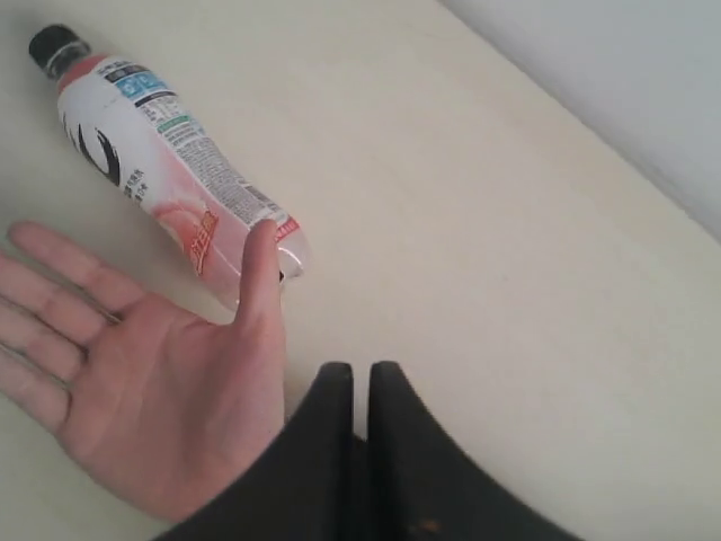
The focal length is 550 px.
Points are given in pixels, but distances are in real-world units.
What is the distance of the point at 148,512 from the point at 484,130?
1.120 feet

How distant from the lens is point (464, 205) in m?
0.423

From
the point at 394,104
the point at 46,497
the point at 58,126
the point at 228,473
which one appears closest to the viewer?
the point at 228,473

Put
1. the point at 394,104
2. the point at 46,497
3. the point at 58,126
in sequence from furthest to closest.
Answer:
1. the point at 394,104
2. the point at 58,126
3. the point at 46,497

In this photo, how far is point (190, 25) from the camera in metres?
0.406

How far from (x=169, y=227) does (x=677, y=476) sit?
40.6cm

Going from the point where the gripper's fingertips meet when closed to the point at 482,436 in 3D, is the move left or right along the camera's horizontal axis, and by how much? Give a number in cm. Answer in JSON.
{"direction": "right", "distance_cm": 8.8}

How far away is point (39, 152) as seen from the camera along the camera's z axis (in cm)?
37.1

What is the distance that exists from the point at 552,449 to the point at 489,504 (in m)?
0.376

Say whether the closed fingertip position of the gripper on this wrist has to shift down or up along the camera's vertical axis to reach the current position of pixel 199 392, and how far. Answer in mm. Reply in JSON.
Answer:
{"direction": "down", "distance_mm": 36}

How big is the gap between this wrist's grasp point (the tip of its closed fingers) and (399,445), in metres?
0.037

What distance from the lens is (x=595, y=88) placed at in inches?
16.61

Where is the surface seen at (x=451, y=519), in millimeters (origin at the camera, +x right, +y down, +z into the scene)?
(11, 31, 64)

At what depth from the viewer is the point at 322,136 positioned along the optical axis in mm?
411

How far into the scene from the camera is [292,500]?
0.068 meters

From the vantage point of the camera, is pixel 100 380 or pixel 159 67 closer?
pixel 100 380

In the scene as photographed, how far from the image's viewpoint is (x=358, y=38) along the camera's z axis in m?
0.430

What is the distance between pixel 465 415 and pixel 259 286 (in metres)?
0.206

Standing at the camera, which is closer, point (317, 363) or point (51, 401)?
point (51, 401)

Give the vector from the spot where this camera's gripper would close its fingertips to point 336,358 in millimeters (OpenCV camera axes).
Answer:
(-15, 45, 265)

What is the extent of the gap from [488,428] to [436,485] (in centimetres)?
34.9

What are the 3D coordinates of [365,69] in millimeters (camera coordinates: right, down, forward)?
(5, -137, 427)

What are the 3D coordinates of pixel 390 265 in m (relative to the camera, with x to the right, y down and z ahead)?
(0.023, 0.013, 0.404)

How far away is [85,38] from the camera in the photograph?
1.281ft

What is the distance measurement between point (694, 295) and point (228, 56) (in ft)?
1.334

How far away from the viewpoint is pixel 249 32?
41.4 centimetres

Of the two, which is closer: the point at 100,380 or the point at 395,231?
the point at 100,380
